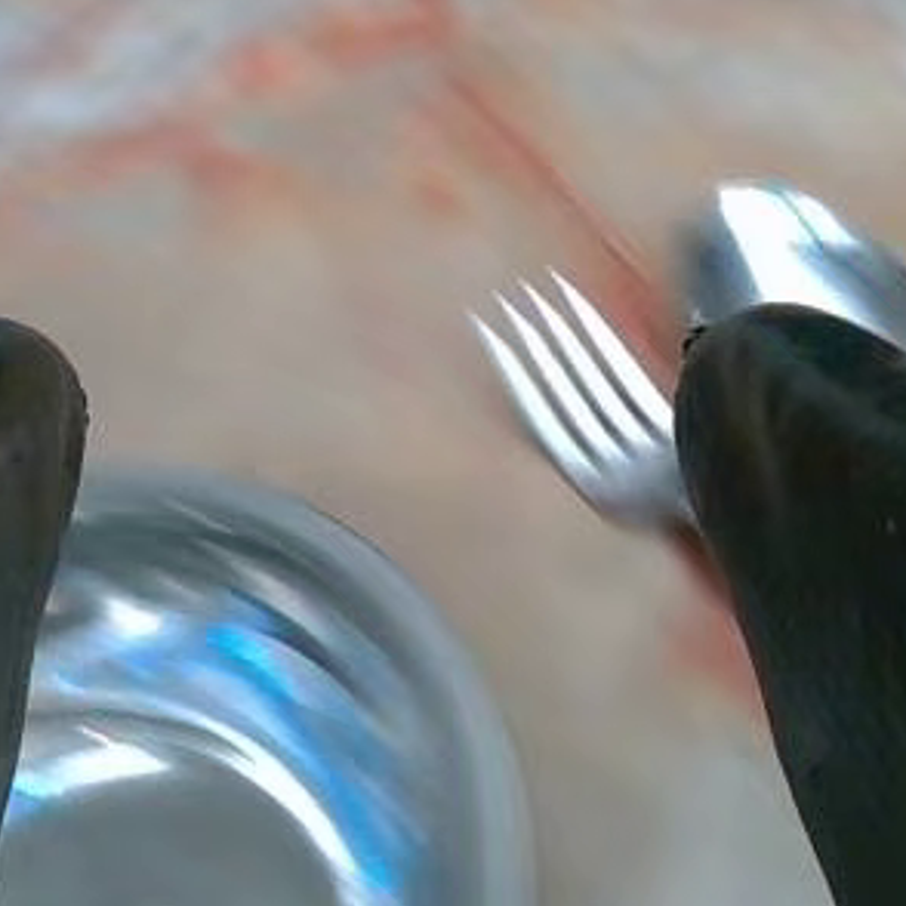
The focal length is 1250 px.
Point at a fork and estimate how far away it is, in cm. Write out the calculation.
Pixel: (583, 395)
Opposite edges: (542, 450), (646, 372)
Size in pixels = sqrt((646 - 542)**2 + (450 - 372)**2) = 130 px
Physical size ~ 2.6 cm
Distance = focal length * physical size / size in pixels = 1250 * 2.6 / 130 = 25.0 cm
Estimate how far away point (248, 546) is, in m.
0.186
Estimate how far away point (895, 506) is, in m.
0.069
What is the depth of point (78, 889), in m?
0.197
